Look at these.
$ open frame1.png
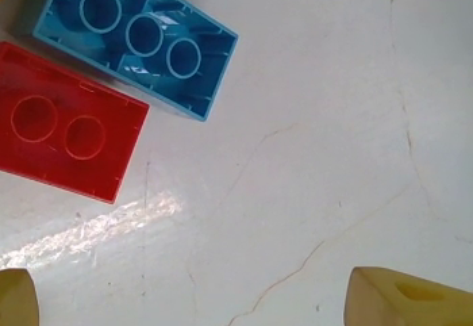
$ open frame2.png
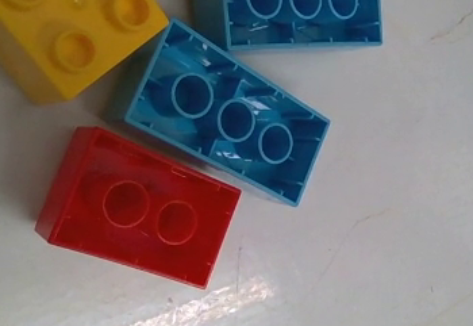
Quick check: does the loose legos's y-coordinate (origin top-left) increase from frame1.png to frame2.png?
Yes.
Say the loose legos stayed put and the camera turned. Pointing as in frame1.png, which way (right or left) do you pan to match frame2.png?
Left.
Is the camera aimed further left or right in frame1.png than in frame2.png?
Right.
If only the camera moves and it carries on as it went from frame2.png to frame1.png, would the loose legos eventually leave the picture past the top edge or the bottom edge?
The top edge.
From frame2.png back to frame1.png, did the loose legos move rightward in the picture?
No.
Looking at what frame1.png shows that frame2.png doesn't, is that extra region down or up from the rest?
Down.
